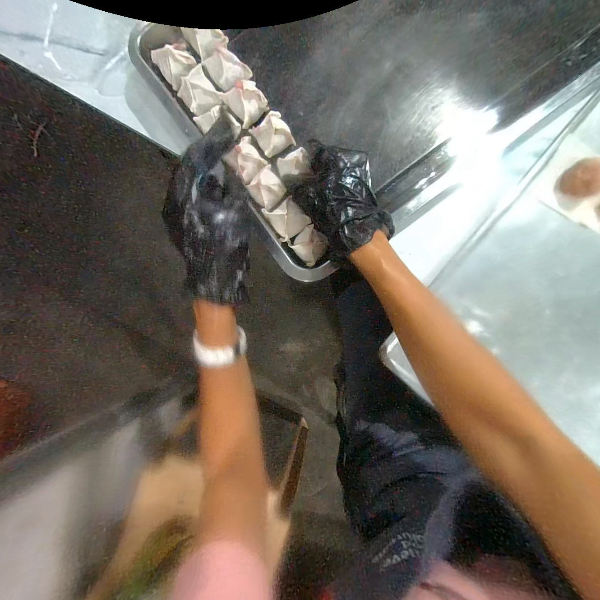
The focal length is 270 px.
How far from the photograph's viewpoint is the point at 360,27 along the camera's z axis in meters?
0.36

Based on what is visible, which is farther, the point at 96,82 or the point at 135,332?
the point at 135,332

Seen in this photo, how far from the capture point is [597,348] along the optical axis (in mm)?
329

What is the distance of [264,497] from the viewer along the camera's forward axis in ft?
0.95

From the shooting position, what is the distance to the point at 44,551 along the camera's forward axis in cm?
47.5

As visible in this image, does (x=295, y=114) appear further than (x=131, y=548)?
No

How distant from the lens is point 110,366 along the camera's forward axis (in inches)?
25.39

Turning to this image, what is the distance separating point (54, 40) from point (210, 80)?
245 mm

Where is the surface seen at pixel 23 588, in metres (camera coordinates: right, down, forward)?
(-0.454, 0.473, 0.441)

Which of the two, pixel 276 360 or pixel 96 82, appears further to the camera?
pixel 276 360

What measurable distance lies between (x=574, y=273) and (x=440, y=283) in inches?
6.07

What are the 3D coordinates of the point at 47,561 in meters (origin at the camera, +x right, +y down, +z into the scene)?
(-0.447, 0.464, 0.476)

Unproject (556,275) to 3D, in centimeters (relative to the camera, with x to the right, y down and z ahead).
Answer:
(31.2, -3.0, 32.7)

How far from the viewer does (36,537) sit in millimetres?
464

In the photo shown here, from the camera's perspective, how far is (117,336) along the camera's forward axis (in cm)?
67.0

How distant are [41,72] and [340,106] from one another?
41.6 centimetres

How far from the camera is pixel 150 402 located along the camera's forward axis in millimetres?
720

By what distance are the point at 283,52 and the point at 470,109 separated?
0.26 meters

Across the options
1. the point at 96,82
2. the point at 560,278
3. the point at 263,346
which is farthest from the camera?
the point at 263,346

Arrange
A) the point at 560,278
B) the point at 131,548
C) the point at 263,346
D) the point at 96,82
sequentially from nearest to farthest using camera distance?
the point at 560,278 → the point at 96,82 → the point at 131,548 → the point at 263,346

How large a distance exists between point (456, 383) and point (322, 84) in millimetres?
396

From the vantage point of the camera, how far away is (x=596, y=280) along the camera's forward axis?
32.5cm

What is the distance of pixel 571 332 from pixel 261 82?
1.656 ft
